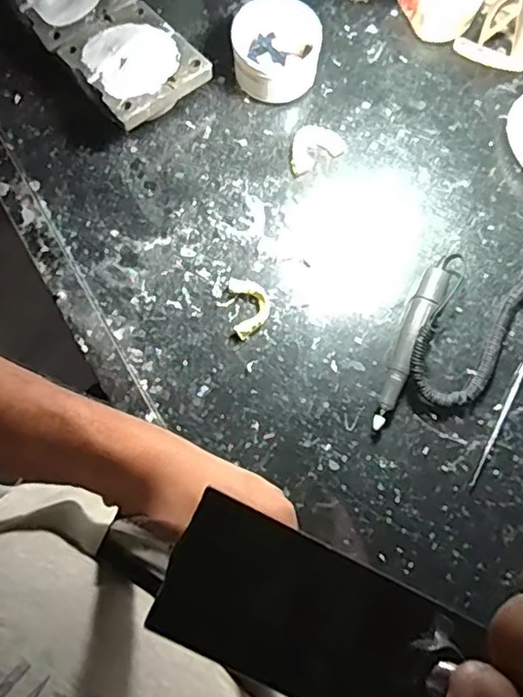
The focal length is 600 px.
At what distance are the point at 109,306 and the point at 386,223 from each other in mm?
301

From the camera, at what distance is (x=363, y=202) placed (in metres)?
0.632

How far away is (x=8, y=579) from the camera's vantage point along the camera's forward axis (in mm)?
243

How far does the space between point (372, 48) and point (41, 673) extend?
2.214 feet

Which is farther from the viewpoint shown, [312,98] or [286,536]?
[312,98]

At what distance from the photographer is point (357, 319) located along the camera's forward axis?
601 millimetres

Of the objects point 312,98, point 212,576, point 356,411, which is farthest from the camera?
point 312,98

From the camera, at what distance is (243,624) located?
172 mm

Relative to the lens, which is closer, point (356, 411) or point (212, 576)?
point (212, 576)

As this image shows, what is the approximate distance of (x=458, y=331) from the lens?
59.8 centimetres

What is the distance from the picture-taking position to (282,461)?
1.888 feet

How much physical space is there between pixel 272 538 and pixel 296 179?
51.2 cm

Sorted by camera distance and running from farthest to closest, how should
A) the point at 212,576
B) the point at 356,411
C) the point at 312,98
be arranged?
the point at 312,98, the point at 356,411, the point at 212,576

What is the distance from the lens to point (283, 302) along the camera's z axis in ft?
1.979

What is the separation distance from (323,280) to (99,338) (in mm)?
232

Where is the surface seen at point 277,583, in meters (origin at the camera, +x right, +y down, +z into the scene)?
(0.004, 0.066, 0.176)

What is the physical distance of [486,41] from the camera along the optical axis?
25.88 inches

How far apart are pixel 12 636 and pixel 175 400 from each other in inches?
15.34

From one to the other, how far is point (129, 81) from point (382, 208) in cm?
29.4

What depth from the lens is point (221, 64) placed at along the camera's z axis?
25.97 inches

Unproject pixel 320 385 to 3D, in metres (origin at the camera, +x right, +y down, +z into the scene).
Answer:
(0.057, 0.034, 0.590)

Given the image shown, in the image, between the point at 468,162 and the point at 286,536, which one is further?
the point at 468,162

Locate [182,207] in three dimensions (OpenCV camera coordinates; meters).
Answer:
(-0.082, -0.149, 0.620)
